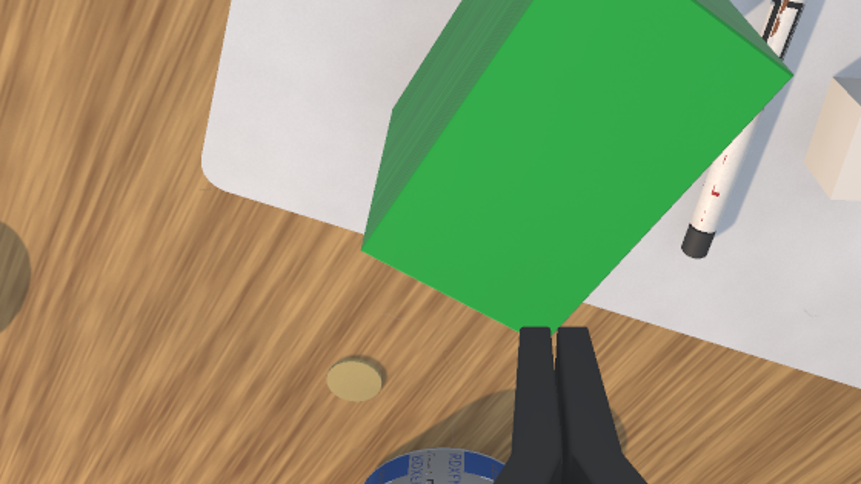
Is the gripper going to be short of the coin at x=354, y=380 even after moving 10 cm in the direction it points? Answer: Yes
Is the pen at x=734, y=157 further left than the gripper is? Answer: No
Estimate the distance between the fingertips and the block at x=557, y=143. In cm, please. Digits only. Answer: 6.5
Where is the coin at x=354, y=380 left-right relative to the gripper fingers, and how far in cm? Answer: left by 6.9
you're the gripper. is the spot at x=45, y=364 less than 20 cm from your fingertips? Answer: No
